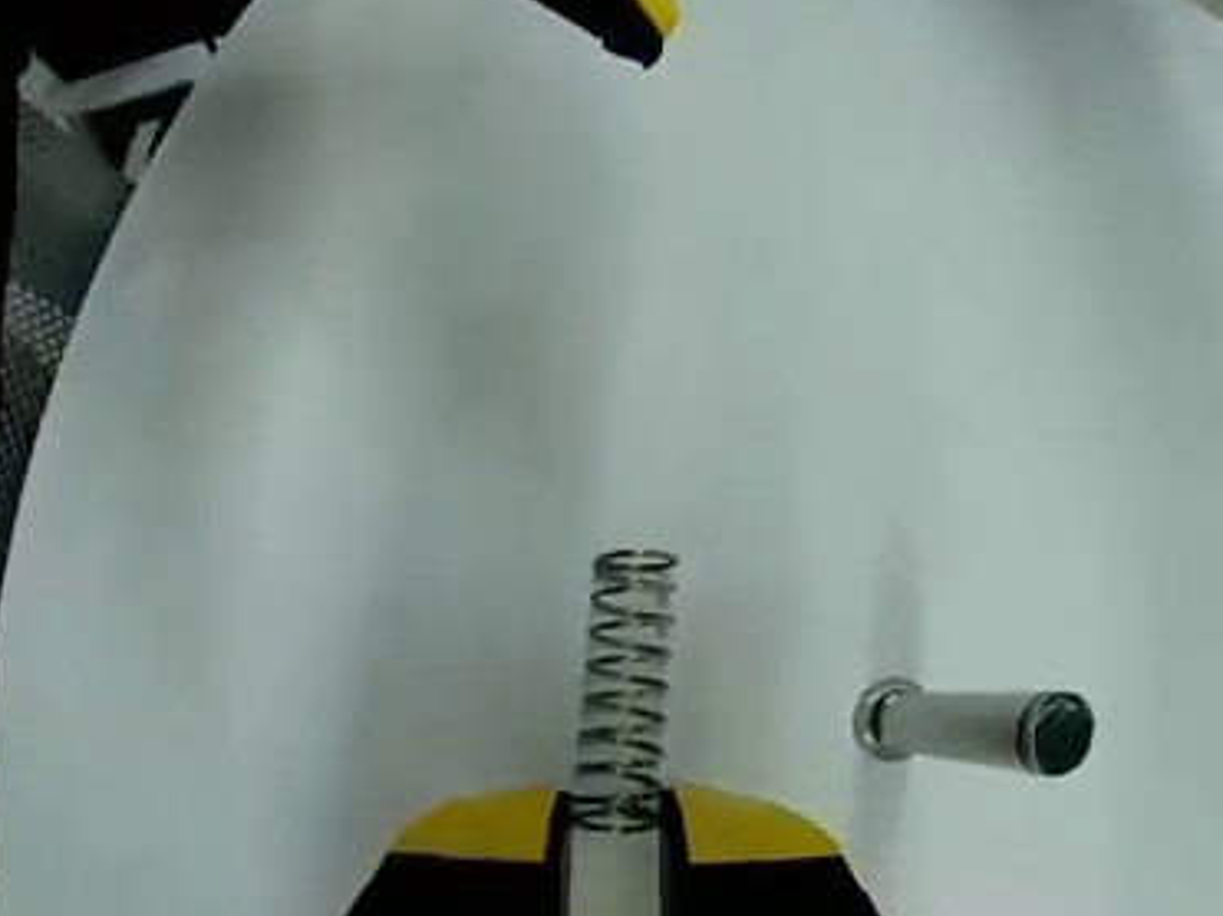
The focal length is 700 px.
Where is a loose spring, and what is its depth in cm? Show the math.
Pixel: (631, 660)
Opposite edges: (581, 689), (666, 694)
Span in the image = sqrt((666 - 581)^2 + (694 - 689)^2) = 85 px
True span: about 1.5 cm
Distance = focal length * true span / span in the image = 700 * 1.5 / 85 = 12.4 cm
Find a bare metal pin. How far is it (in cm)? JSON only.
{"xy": [977, 729], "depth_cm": 8.5}
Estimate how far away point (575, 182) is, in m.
0.157
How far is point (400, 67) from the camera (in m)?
0.170
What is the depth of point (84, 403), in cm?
14.1
